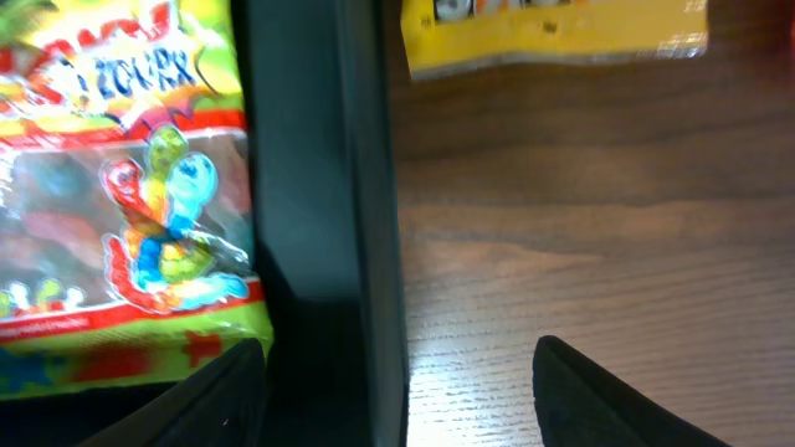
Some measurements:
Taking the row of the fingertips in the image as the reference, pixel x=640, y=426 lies below it.
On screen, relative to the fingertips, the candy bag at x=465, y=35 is higher.
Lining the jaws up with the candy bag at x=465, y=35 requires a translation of 1.0 inches right and 2.8 inches up.
